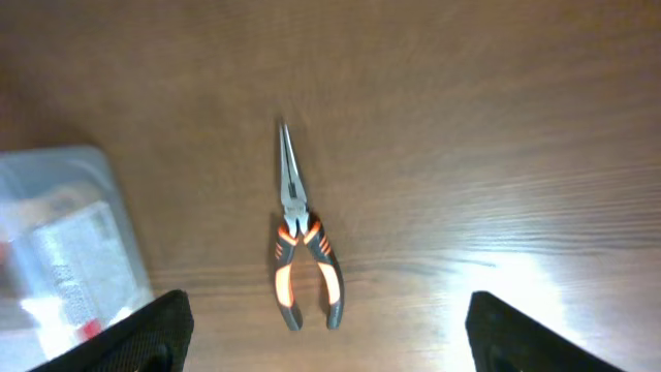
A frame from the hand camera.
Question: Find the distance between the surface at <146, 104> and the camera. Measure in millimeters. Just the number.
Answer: 250

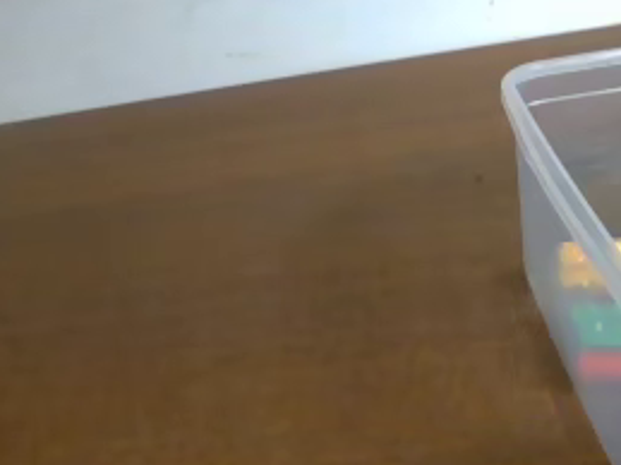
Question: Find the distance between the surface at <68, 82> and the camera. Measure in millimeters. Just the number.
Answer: 606

